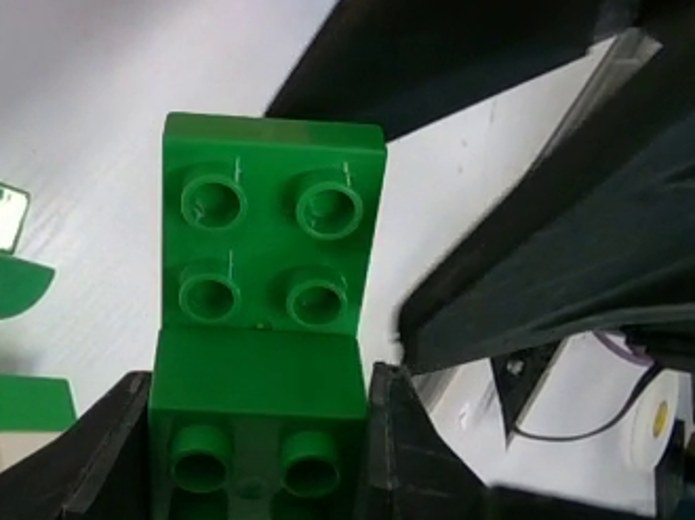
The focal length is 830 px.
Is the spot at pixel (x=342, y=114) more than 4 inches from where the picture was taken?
Yep

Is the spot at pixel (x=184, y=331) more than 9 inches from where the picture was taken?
Nope

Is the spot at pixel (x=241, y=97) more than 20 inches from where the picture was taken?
Nope

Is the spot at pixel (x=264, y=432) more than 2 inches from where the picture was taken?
Yep

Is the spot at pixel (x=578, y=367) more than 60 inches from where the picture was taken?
Nope

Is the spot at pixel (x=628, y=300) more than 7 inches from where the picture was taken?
Nope

